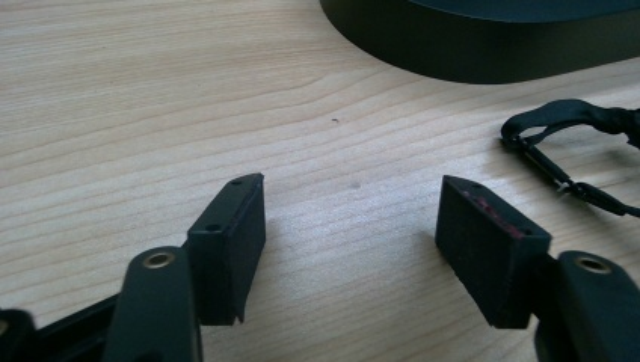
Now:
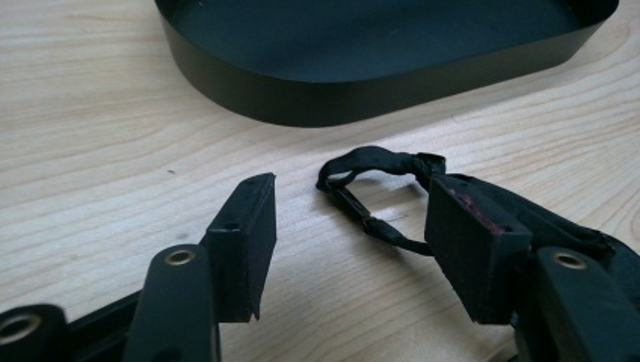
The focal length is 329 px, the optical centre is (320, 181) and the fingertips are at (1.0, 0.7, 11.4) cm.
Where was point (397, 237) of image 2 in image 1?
[622, 205]
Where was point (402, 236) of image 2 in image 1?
[623, 204]
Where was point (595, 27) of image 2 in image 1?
out of view
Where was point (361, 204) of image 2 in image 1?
[558, 166]
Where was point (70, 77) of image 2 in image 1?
[229, 29]
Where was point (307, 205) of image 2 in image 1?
[486, 165]
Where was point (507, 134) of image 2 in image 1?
out of view
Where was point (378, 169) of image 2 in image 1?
[586, 125]
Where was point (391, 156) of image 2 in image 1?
[602, 110]
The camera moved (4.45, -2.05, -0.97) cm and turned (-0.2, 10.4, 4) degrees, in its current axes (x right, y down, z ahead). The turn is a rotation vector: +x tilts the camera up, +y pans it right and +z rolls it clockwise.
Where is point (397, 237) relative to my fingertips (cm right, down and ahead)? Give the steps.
In image 1: (622, 205)
Lens distortion: small
With the camera's turn undone = (622, 205) rotated by (0.2, -10.4, -4) degrees = (528, 184)
Parallax in x = 528 - 397 = 131 px
Pixels from centre = 528 - 320 = 208 px
Depth = (focal length * move right - pixels from centre * move ahead) / parallax = (329 * 4.45 - 208 * (-0.97)) / 131 = (1464.05 - (-201.76)) / 131 = 1665.81 / 131 = 12.7 cm
Right of the camera = (x - centre x) * depth / focal length = (397 - 320) * 12.7 / 329 = 3.0 cm
Down from the camera = (y - centre y) * depth / focal length = (237 - 181) * 12.7 / 329 = 2.2 cm
From the fingertips = (right, down, depth) - fingertips = (3.0, 2.2, 12.7) - (1.0, 0.7, 11.4) = (2.0, 1.5, 1.3) cm
Would the fingertips close on that exact spot? maybe
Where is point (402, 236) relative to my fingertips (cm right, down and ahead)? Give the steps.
In image 1: (623, 204)
Lens distortion: small
With the camera's turn undone = (623, 204) rotated by (0.2, -10.4, -4) degrees = (528, 183)
Parallax in x = 528 - 402 = 126 px
Pixels from centre = 528 - 320 = 208 px
Depth = (focal length * move right - pixels from centre * move ahead) / parallax = (329 * 4.45 - 208 * (-0.97)) / 126 = (1464.05 - (-201.76)) / 126 = 1665.81 / 126 = 13.2 cm
Right of the camera = (x - centre x) * depth / focal length = (402 - 320) * 13.2 / 329 = 3.3 cm
Down from the camera = (y - centre y) * depth / focal length = (236 - 181) * 13.2 / 329 = 2.2 cm
From the fingertips = (right, down, depth) - fingertips = (3.3, 2.2, 13.2) - (1.0, 0.7, 11.4) = (2.3, 1.5, 1.8) cm
Would the fingertips close on that exact spot? no
